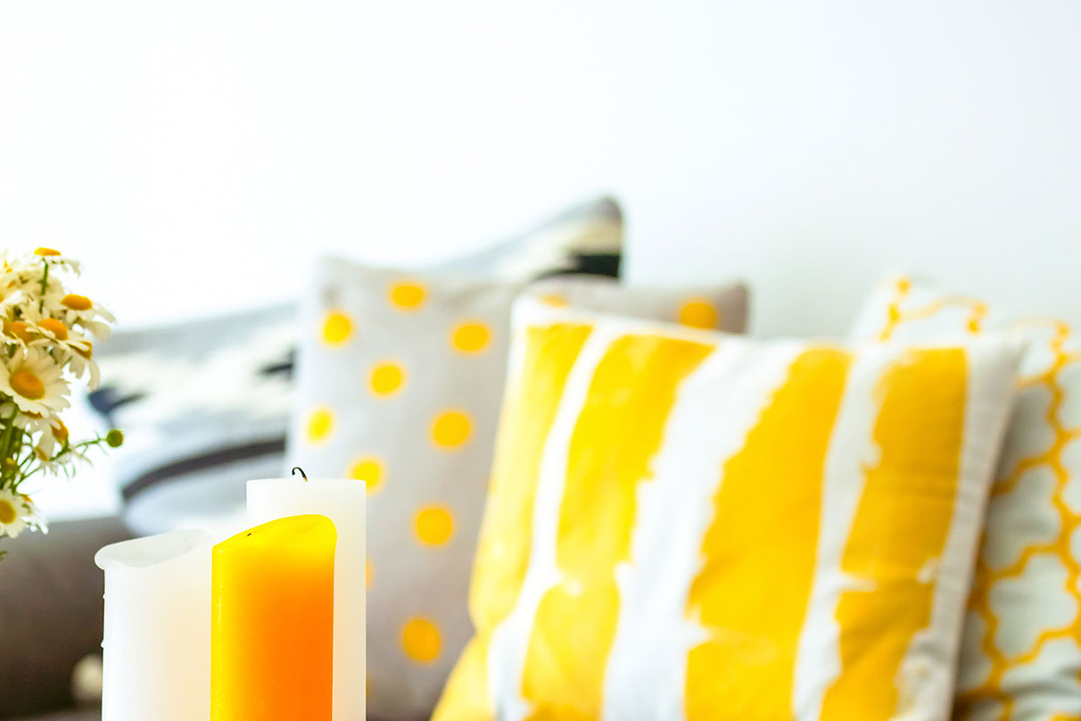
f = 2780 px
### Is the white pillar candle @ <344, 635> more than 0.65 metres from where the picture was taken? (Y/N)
Y.

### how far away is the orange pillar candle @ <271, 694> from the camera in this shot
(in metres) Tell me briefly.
1.47 metres.

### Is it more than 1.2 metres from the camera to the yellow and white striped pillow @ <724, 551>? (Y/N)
Y.

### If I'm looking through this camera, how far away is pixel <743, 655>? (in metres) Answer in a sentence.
I'd estimate 2.14 metres.

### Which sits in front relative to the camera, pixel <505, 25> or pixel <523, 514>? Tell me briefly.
Pixel <523, 514>, it seems.

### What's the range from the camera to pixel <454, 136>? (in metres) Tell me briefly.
Maybe 2.91 metres.

